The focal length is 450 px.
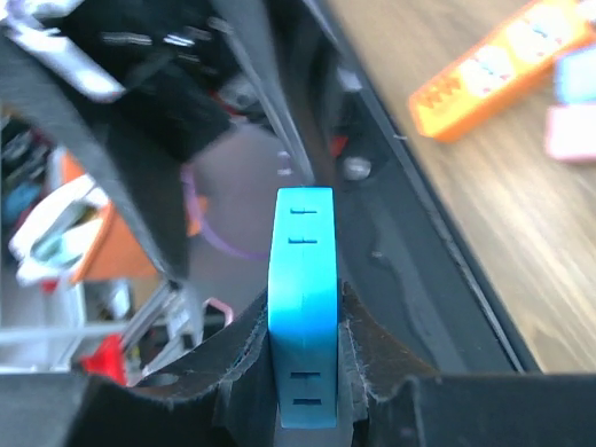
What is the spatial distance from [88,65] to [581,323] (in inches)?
14.88

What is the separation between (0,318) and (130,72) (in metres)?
2.127

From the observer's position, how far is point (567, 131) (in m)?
0.339

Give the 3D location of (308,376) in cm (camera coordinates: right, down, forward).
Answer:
(0.3, 3.9, 11.4)

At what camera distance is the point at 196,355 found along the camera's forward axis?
8.8cm

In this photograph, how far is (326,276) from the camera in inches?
4.38

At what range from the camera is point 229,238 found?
2.461 ft

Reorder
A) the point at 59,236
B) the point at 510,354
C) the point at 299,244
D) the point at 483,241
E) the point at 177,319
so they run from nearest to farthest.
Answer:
the point at 299,244
the point at 510,354
the point at 483,241
the point at 59,236
the point at 177,319

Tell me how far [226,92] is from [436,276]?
1.010ft

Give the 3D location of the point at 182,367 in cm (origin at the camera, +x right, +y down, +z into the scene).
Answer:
(-2.1, 2.6, 8.2)

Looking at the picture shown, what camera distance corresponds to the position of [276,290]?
0.358 ft

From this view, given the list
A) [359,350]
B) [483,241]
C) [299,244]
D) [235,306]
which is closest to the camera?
[359,350]

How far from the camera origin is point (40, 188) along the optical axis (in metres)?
2.331

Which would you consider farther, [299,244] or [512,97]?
[512,97]

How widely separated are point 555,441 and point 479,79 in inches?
16.51

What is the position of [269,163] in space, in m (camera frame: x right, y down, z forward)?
(-0.041, -0.089, 0.682)

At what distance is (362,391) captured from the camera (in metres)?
0.064

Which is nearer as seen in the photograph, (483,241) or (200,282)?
(483,241)

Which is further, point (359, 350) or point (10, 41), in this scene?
point (10, 41)

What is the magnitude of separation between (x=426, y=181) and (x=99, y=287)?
219.5cm

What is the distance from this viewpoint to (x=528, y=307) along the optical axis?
378 millimetres

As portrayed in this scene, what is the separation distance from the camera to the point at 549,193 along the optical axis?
37.2 centimetres

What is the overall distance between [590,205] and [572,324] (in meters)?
0.097
